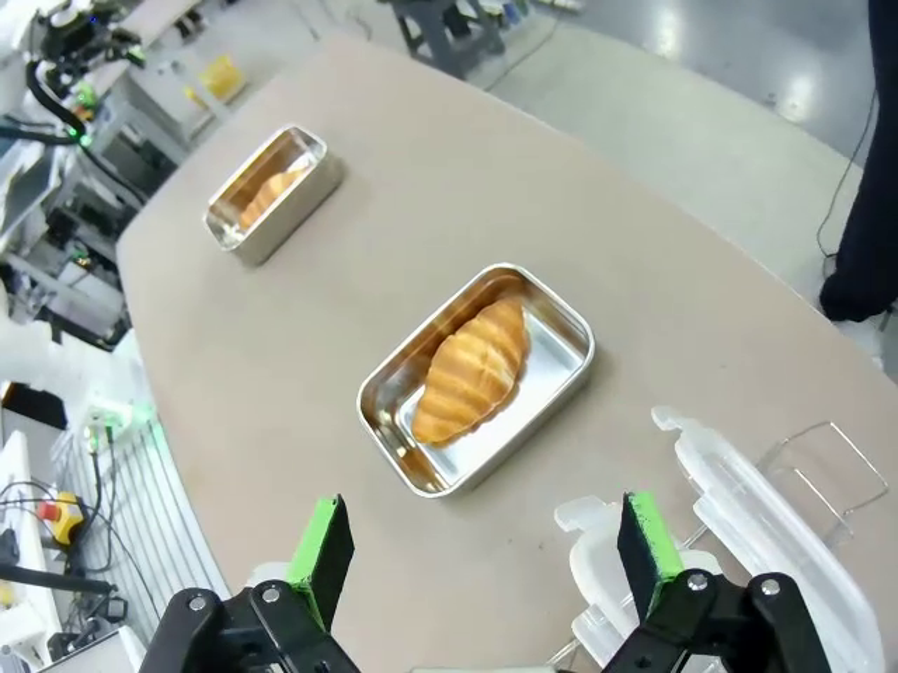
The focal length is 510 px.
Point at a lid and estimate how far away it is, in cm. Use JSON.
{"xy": [744, 511], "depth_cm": 19.9}
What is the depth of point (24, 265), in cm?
160.5
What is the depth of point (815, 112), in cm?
130.8
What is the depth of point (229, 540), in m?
0.489
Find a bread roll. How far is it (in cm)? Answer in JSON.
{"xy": [474, 365], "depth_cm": 40.7}
